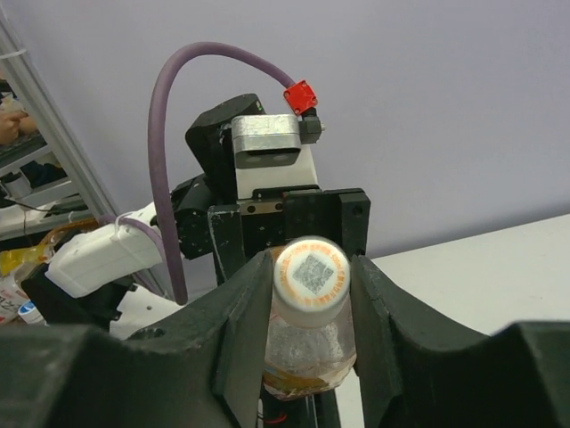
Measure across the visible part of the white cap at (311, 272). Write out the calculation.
Physical span ≈ 3.3 cm
Edge pixels: (311, 236), (311, 327)
Span in pixels = 327 − 236 = 91 px
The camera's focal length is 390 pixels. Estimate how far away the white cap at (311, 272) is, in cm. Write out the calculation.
Distance = focal length × physical span / span in pixels = 390 × 3.3 / 91 = 14.1 cm
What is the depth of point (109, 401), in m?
0.039
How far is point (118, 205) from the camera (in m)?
0.704
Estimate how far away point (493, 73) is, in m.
0.646
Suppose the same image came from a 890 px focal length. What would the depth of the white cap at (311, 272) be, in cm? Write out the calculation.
Distance = focal length × physical span / span in pixels = 890 × 3.3 / 91 = 32.3 cm
